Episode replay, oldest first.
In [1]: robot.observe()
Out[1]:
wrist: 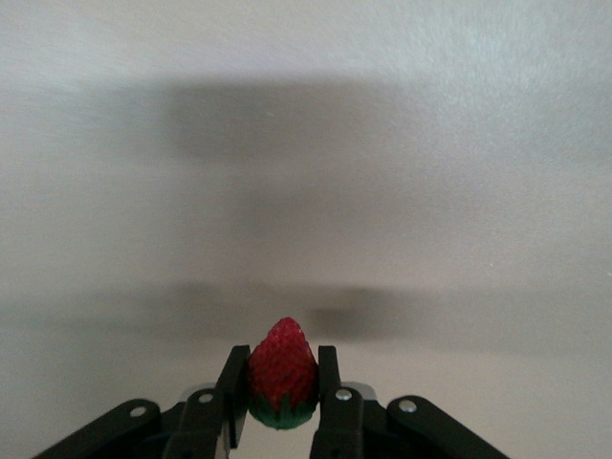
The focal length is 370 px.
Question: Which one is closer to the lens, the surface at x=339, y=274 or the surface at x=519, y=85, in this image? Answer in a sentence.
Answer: In the depth comparison of the surface at x=339, y=274 and the surface at x=519, y=85, the closer one is the surface at x=519, y=85.

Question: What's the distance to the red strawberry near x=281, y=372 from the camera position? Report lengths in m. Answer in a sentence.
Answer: The estimated depth of the red strawberry near x=281, y=372 from the camera is 0.136 meters.

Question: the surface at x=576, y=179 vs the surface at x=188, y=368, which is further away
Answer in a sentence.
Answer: Of the surface at x=576, y=179 and the surface at x=188, y=368, the more remote from the camera is the surface at x=188, y=368.

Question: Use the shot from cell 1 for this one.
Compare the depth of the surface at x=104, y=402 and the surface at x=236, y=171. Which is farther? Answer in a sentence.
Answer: Depth comparison of the surface at x=104, y=402 and the surface at x=236, y=171: the farther is the surface at x=104, y=402.

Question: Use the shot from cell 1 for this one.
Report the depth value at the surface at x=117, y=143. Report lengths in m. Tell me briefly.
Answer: The depth of the surface at x=117, y=143 is 0.168 meters.

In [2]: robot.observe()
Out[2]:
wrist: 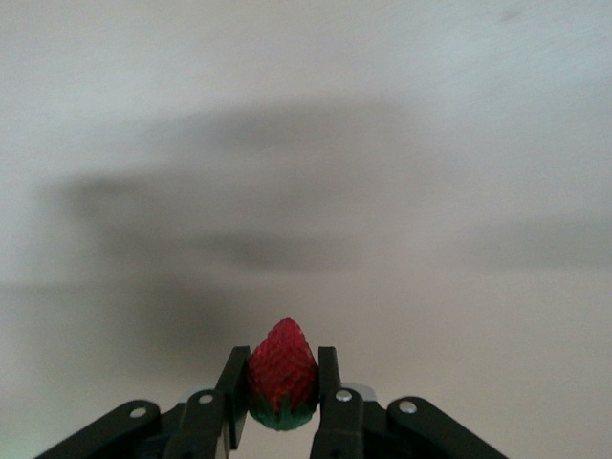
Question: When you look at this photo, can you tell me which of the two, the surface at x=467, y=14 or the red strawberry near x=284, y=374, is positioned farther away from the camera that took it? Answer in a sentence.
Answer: In terms of distance to the camera, between the surface at x=467, y=14 and the red strawberry near x=284, y=374 the larger belongs to the surface at x=467, y=14.

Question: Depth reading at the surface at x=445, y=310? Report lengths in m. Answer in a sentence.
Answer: The estimated depth of the surface at x=445, y=310 from the camera is 0.306 meters.

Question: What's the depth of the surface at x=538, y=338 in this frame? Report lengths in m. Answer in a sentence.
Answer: In camera coordinates, the surface at x=538, y=338 has a depth of 0.299 meters.

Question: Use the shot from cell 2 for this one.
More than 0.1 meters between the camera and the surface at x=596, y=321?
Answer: Yes

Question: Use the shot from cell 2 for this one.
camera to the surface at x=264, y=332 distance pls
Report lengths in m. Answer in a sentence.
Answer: From where the picture was taken, the surface at x=264, y=332 is about 0.348 meters away.

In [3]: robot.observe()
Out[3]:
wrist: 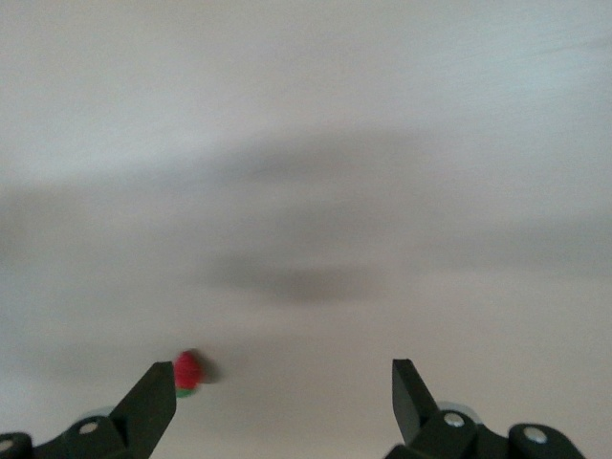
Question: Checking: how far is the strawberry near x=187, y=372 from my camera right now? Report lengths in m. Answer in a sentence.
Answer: From where the picture was taken, the strawberry near x=187, y=372 is about 0.339 meters away.

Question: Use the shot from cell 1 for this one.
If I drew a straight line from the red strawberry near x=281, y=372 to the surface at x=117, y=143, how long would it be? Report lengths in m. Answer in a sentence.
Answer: A string stretched from the red strawberry near x=281, y=372 to the surface at x=117, y=143 would measure 0.125 meters.

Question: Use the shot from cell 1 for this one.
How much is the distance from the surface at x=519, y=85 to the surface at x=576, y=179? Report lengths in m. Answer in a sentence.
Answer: A straight line from the surface at x=519, y=85 to the surface at x=576, y=179 would be 0.047 meters long.

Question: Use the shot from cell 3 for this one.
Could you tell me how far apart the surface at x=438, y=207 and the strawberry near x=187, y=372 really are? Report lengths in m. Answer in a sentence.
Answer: The actual distance between the surface at x=438, y=207 and the strawberry near x=187, y=372 is close to 0.262 meters.

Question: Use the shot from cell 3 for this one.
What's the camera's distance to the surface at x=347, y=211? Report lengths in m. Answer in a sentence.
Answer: From where the picture was taken, the surface at x=347, y=211 is about 0.273 meters away.

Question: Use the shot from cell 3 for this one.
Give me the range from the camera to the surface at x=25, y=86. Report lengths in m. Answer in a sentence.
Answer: The camera is separated from the surface at x=25, y=86 by 0.307 meters.

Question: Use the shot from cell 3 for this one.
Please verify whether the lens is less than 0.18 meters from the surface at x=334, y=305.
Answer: No

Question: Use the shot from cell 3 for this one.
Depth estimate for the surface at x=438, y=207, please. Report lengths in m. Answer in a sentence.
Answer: The surface at x=438, y=207 lies at roughly 0.257 meters from the camera.

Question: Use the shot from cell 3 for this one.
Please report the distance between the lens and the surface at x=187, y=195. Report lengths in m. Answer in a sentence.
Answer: Measured from the camera, the surface at x=187, y=195 is 0.302 meters away.

